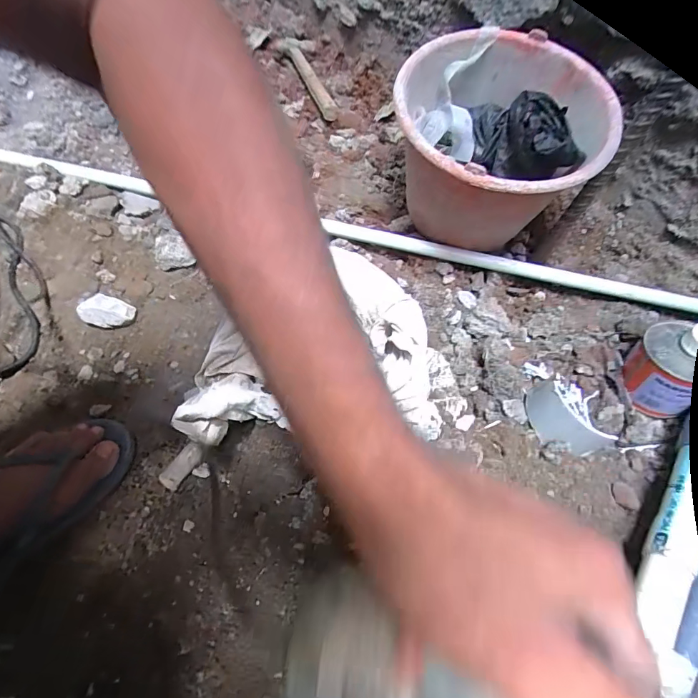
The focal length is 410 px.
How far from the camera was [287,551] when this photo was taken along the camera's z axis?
0.439 metres

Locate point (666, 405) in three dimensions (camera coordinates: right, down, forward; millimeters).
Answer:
(432, 77, 562)

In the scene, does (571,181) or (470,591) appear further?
(571,181)

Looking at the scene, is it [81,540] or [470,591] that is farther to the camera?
[81,540]

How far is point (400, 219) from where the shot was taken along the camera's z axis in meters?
0.725

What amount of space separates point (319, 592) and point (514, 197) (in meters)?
0.503

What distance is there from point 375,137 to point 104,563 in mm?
832

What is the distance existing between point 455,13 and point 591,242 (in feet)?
1.644

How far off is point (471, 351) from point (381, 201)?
32.6 centimetres

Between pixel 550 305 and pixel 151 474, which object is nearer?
pixel 151 474

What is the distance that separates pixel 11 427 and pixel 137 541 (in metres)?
0.225

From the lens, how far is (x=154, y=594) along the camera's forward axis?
16.68 inches

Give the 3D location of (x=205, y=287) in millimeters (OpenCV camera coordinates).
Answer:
(-225, -97, 647)

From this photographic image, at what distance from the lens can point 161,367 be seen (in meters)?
0.575

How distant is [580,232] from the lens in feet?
2.429

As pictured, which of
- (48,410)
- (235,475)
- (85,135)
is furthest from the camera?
(85,135)

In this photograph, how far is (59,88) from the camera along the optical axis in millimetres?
849

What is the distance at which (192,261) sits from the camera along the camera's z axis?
63.8 centimetres

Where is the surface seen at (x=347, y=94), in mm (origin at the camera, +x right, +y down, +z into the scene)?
(-4, -569, 920)

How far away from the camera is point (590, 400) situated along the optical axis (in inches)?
22.75

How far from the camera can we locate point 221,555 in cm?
43.7

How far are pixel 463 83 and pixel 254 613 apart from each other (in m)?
0.763

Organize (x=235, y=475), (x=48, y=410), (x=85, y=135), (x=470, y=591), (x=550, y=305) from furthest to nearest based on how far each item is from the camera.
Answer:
(x=85, y=135)
(x=550, y=305)
(x=48, y=410)
(x=235, y=475)
(x=470, y=591)
